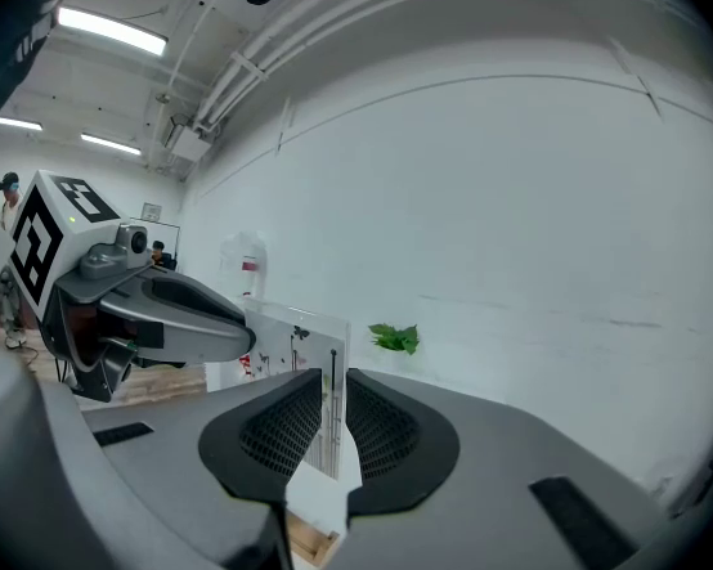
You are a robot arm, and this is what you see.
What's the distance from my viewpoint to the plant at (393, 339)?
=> The depth is 27.8 inches.
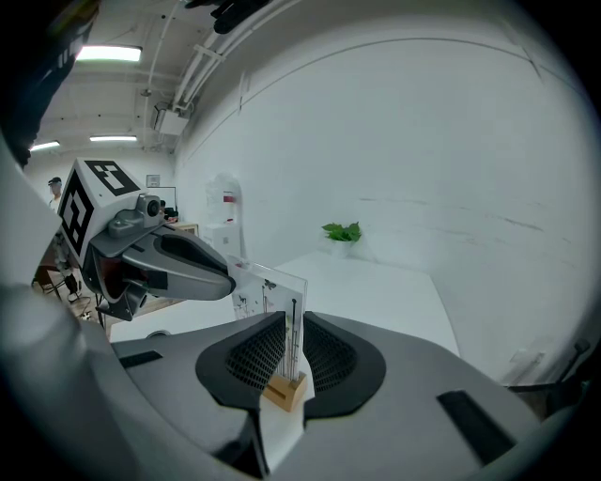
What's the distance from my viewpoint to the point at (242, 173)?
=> The depth is 46.3 inches.
